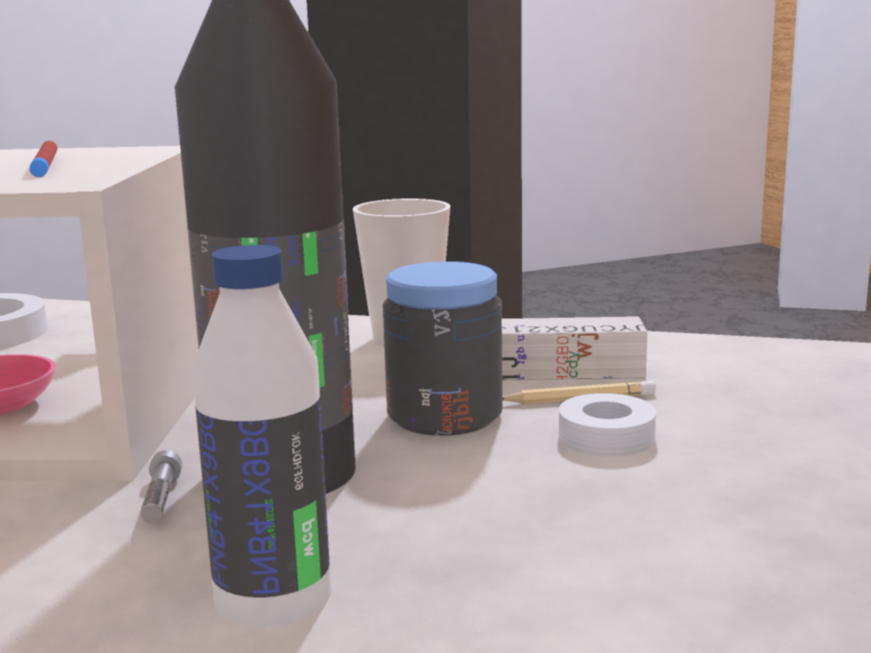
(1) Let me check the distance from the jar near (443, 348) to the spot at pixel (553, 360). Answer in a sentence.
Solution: Measured in 3D, the distance from the jar near (443, 348) to the spot at pixel (553, 360) is 145 millimeters.
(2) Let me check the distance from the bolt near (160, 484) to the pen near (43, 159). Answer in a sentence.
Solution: From the bolt near (160, 484) to the pen near (43, 159) it is 220 millimeters.
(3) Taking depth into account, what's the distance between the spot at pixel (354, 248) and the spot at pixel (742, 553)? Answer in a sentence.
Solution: Taking depth into account, the spot at pixel (354, 248) and the spot at pixel (742, 553) are 1779 millimeters apart.
